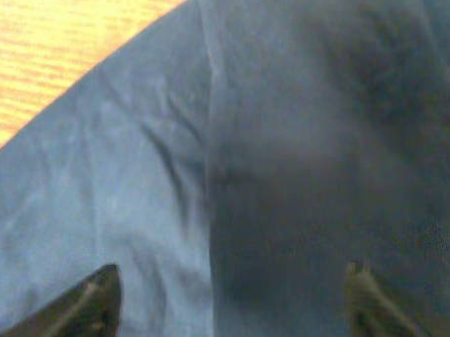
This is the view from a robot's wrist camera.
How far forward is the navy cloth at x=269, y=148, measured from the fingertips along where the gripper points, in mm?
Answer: 104
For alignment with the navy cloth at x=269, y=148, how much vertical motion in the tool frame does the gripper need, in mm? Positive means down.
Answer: -6
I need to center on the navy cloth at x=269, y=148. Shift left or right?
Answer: right
